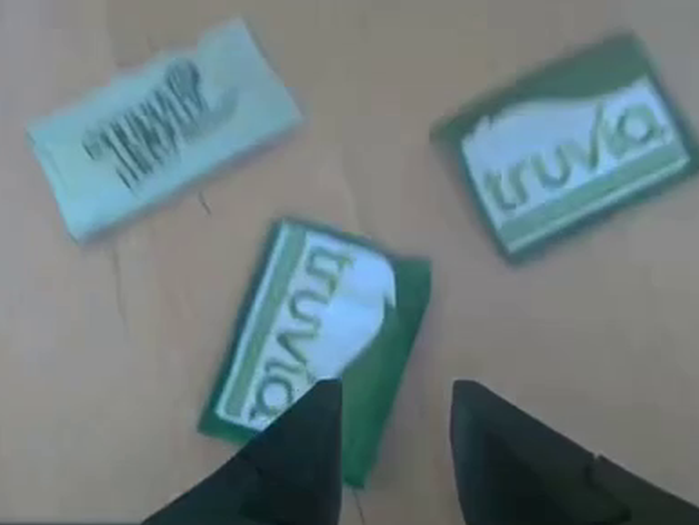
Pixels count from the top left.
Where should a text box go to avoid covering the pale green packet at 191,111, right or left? Right
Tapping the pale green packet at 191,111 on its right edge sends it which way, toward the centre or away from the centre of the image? Away from the centre
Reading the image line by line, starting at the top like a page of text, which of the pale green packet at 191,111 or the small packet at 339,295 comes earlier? The pale green packet
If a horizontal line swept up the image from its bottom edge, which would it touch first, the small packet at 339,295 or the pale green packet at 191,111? The small packet
